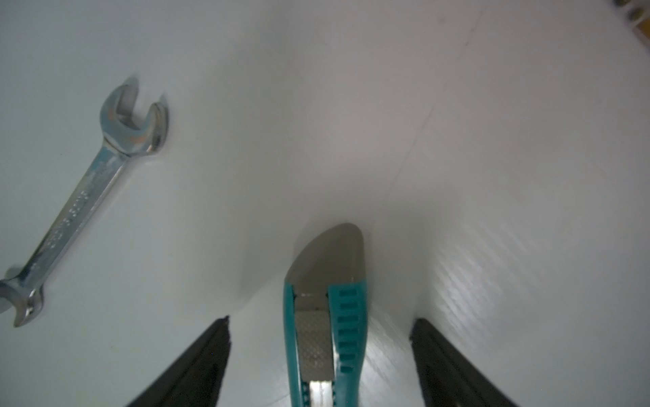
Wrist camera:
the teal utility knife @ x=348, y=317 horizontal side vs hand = right
